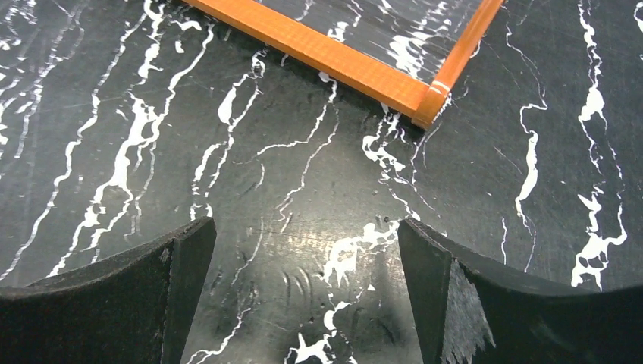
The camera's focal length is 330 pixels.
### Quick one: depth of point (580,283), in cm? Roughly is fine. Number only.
18

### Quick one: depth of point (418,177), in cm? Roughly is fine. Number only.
20

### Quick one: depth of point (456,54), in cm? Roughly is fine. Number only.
18

